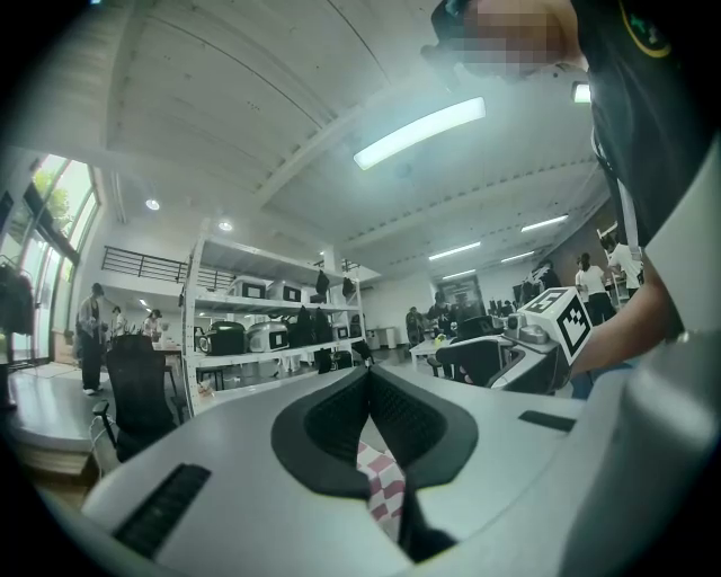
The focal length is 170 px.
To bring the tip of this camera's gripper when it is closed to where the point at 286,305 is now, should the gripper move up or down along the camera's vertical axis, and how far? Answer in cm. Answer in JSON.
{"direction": "down", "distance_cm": 11.8}

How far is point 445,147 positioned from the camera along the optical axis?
1475mm

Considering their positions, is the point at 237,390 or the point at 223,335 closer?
the point at 223,335

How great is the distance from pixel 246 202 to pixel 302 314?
1.613 meters

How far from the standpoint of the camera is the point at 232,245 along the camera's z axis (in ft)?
3.581

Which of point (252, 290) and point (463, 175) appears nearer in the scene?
point (252, 290)

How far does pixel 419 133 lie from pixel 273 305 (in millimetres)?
1850

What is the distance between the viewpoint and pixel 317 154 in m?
1.319

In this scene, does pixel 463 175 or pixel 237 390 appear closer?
pixel 237 390

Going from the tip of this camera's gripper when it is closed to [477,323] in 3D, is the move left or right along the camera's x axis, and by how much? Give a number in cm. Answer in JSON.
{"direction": "right", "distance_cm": 81.8}

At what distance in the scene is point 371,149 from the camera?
1.200 metres

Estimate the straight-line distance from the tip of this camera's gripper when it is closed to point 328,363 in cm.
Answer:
165.0

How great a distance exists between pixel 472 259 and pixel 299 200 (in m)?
5.622

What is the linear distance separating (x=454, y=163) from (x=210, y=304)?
2964 millimetres

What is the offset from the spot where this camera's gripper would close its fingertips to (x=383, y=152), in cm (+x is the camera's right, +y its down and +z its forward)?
(16.5, -120.4, 112.5)

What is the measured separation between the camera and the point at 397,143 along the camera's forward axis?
1.154m

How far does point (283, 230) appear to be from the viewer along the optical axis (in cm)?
230.7

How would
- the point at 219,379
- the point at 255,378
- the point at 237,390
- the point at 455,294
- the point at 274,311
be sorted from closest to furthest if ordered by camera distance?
1. the point at 237,390
2. the point at 274,311
3. the point at 219,379
4. the point at 255,378
5. the point at 455,294

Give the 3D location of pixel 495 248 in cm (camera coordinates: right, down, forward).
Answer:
(416.7, -120.3, 453.8)

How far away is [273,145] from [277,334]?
5.892ft

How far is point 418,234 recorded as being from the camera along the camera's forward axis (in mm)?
3434

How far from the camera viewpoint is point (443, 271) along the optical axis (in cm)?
542.1

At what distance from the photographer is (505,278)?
5.382 m

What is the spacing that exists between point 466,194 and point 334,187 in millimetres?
2041

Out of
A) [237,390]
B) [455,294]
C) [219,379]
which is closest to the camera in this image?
[237,390]

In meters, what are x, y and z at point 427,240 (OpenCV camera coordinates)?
(1.485, -1.065, 3.736)

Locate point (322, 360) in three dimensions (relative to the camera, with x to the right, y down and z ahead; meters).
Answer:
(-0.393, 0.714, 1.543)
